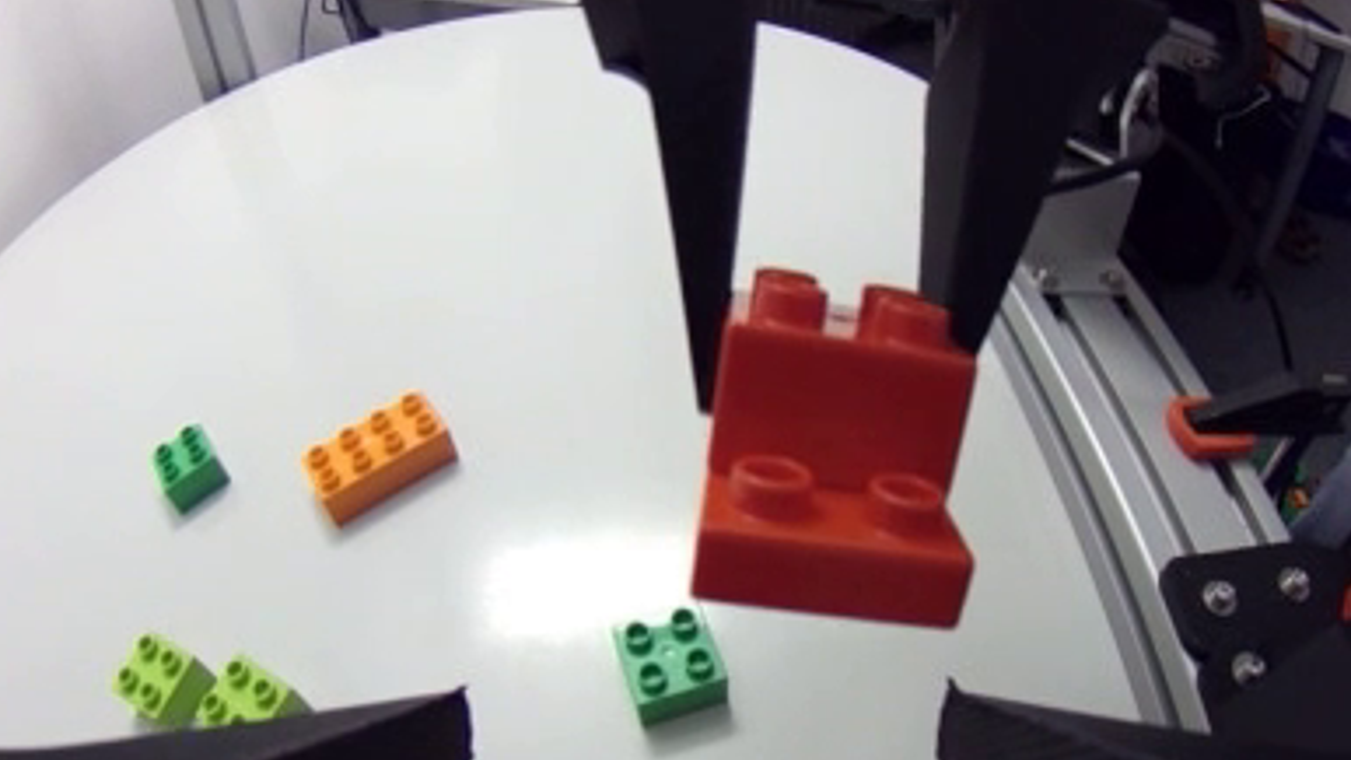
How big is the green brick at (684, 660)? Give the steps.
Real size ~ 3.0 cm
Endpoints: (628, 677), (715, 651)
Size in pixels = sqrt((715 - 628)**2 + (677 - 651)**2) = 91 px
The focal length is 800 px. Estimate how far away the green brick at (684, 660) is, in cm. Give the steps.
Depth = focal length * real size / size in pixels = 800 * 3.0 / 91 = 26.4 cm
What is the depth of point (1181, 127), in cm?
124.1
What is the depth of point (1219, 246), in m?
1.481
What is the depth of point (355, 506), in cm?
31.8
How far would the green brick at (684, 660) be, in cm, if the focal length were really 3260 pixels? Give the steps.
Depth = focal length * real size / size in pixels = 3260 * 3.0 / 91 = 107.5 cm
